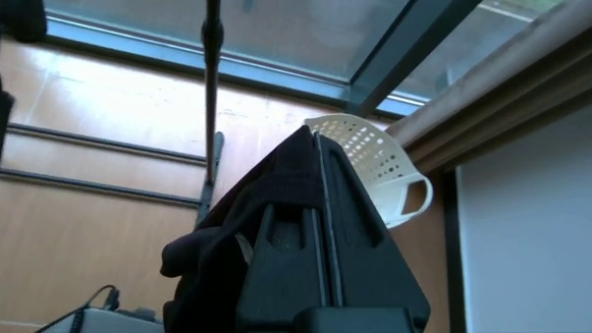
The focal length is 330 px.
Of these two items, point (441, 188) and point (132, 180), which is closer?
point (132, 180)

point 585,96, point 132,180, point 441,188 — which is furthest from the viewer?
point 441,188

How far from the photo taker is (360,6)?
3.424ft

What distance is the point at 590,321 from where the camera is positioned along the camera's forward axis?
86.6cm

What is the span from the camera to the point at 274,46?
1239 millimetres

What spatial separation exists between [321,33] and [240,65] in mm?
351

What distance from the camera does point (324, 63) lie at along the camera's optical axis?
4.320 feet

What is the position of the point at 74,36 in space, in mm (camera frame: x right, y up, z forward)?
(-811, 479, 1166)

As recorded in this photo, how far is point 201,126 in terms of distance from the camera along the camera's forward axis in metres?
1.261

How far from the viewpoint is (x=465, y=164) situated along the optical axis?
4.501 feet

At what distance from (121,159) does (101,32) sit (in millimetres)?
498

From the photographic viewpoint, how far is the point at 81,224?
1058mm

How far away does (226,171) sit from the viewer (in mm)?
1236

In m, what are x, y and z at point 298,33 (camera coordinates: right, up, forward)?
(0.008, 0.476, 1.167)

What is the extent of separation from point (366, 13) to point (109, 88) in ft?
3.156

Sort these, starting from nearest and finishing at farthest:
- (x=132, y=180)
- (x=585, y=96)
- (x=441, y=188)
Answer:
(x=585, y=96)
(x=132, y=180)
(x=441, y=188)

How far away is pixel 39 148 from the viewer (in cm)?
109.1

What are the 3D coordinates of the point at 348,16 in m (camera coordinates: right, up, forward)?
(0.175, 0.495, 1.082)

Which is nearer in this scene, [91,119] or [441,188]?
[91,119]

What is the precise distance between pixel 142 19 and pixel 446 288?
1.555m

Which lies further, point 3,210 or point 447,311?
point 447,311

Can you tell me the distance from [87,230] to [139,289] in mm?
258

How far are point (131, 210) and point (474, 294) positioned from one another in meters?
1.254
